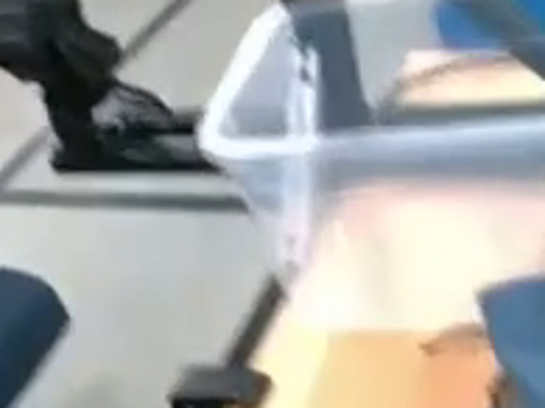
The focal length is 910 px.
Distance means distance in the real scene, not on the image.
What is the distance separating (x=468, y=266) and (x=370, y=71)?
192 millimetres

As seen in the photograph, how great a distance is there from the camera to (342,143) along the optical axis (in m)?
0.47

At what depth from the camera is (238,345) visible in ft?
1.94

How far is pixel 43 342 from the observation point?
3.995 feet

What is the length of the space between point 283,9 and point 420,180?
20.8 cm

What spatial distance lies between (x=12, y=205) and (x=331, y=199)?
2422 millimetres

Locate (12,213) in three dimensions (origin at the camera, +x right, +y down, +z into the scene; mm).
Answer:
(-781, 35, 2728)

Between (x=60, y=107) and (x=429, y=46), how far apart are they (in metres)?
0.34

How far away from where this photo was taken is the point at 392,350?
55.1 centimetres

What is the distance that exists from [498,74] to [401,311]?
18.5 cm

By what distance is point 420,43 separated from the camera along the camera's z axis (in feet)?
2.06

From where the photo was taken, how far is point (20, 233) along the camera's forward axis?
2612 millimetres

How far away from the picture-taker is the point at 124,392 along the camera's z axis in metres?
1.90

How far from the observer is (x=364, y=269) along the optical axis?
53.5 centimetres

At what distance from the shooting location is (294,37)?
627mm

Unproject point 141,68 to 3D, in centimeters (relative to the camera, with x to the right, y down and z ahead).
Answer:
(-47.9, -48.3, 337.8)

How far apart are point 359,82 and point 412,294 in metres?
0.18

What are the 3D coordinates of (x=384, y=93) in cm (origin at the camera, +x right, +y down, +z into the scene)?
(7.9, -7.6, 65.7)
